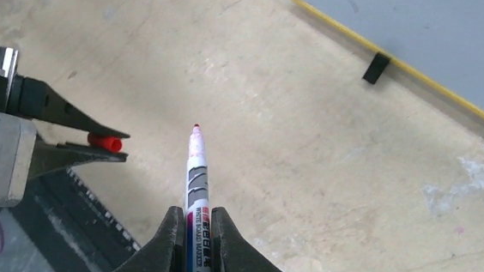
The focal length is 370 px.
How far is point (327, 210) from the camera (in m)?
0.36
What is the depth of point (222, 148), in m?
0.40
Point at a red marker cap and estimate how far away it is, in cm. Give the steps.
Position in the image: (109, 143)
Opposite edges: (87, 136), (121, 147)
Size in the image = sqrt((121 - 87)^2 + (147 - 136)^2) = 36 px
Physical size: about 3.0 cm
Depth = focal length * physical size / size in the image = 370 * 3.0 / 36 = 30.8 cm
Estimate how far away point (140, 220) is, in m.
0.44
